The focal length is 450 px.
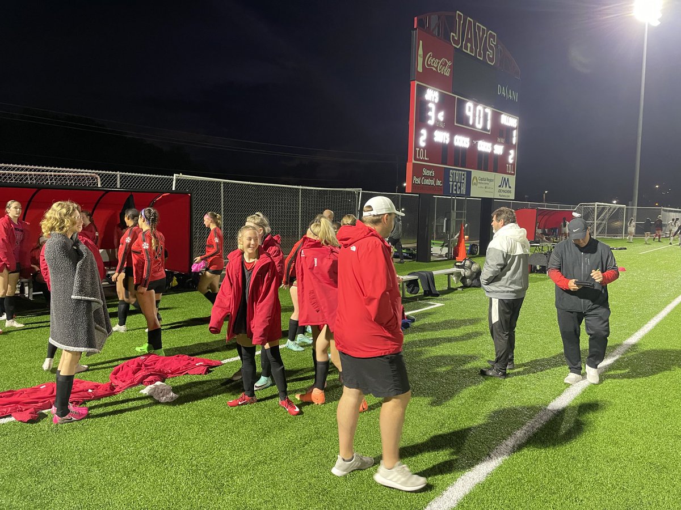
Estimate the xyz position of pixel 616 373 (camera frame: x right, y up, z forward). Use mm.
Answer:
(3371, -1455, 5523)

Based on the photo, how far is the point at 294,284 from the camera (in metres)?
6.22

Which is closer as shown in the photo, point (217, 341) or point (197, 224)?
point (217, 341)

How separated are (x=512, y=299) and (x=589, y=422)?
4.90 feet

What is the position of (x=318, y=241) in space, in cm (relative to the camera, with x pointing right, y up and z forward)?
(-24, 15, 488)

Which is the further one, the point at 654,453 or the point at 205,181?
the point at 205,181

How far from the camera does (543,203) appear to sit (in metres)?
30.9

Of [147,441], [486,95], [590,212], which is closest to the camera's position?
[147,441]

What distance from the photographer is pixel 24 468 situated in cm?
331

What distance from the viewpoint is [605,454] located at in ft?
11.8

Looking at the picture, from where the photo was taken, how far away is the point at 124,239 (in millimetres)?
6277

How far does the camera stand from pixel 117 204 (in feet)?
34.4

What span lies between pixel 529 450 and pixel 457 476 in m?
0.79

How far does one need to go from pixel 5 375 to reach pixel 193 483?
3504 mm

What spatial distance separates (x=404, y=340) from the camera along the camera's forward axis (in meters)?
6.97

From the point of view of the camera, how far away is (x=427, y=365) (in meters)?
5.87

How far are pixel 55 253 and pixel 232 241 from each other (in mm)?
20373

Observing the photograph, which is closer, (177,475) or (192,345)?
(177,475)

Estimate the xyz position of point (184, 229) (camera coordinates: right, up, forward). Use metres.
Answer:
(-3.67, 0.60, 10.64)

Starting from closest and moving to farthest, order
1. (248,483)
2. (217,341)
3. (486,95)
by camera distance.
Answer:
(248,483)
(217,341)
(486,95)

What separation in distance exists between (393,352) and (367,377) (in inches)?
9.6

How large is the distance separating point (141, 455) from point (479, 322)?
6327 mm

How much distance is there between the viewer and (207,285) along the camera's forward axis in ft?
25.6
